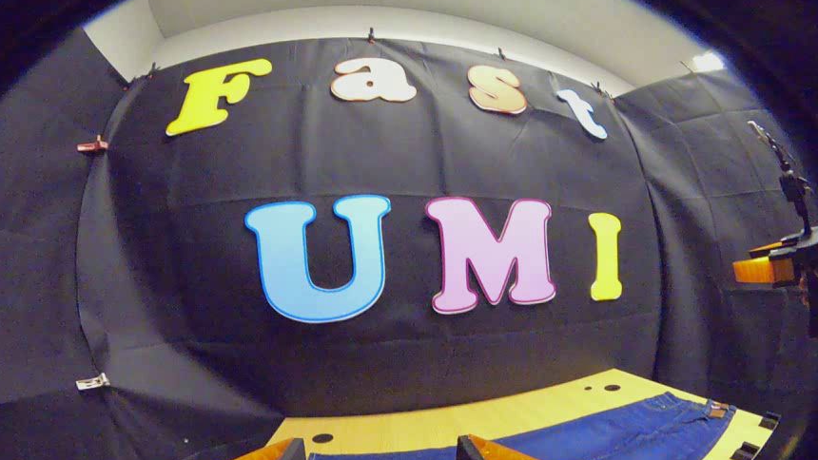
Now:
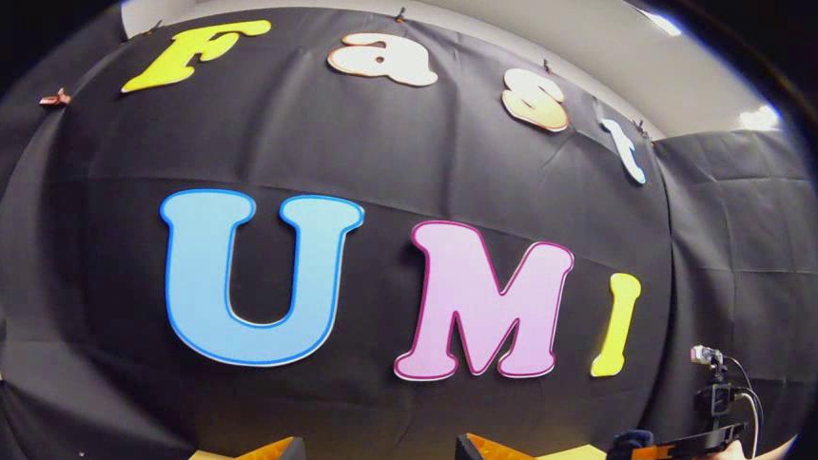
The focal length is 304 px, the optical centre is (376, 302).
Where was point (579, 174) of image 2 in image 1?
[544, 142]
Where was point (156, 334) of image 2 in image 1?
[255, 315]
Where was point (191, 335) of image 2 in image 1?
[286, 307]
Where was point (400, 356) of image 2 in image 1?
[435, 296]
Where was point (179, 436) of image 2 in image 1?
[270, 407]
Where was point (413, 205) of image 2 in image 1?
[422, 191]
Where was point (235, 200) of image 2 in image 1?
[300, 207]
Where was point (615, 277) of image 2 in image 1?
[593, 217]
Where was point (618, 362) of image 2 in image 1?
[616, 287]
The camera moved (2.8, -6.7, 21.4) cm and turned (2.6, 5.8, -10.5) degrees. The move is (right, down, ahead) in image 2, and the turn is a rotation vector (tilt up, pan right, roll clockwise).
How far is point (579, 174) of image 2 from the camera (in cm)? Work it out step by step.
Match in image 1: (544, 142)
Lens distortion: too large to triangulate
Depth by eye ~ 54.6 cm
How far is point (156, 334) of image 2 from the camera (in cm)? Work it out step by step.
Match in image 1: (255, 315)
Lens distortion: too large to triangulate
Depth by eye ~ 43.0 cm
